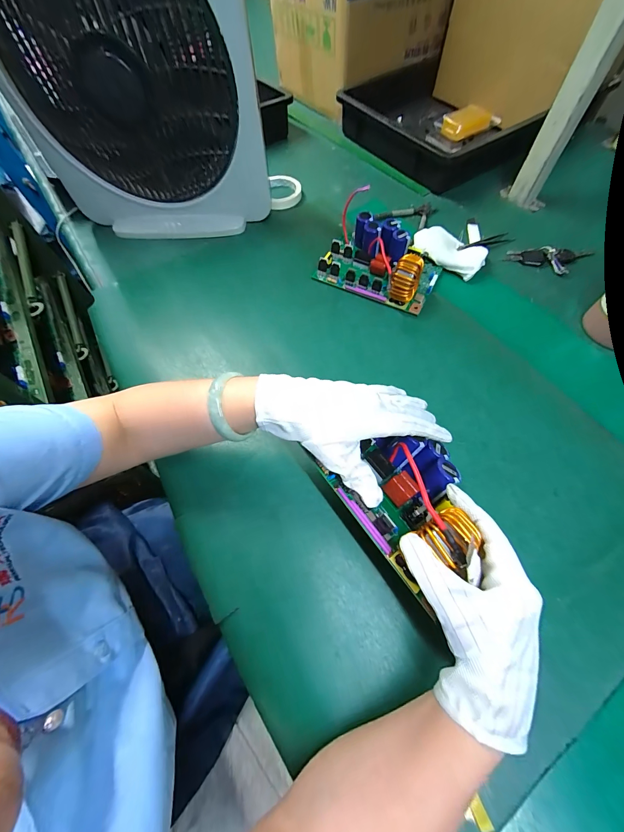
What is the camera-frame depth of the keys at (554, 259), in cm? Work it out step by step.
Edges: (506, 259), (592, 254)
Real span across the line of sight: about 15.6 cm
Apparent span = sqrt((592 - 506)^2 + (259 - 254)^2) = 86 px
Focal length: about 310 px
Depth = focal length * real span / apparent span = 310 * 15.6 / 86 = 56.2 cm
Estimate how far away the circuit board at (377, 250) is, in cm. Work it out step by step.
Edges: (332, 240), (438, 278)
Real span across the line of sight: about 19.1 cm
Apparent span = sqrt((438 - 332)^2 + (278 - 240)^2) = 113 px
Depth = focal length * real span / apparent span = 310 * 19.1 / 113 = 52.4 cm
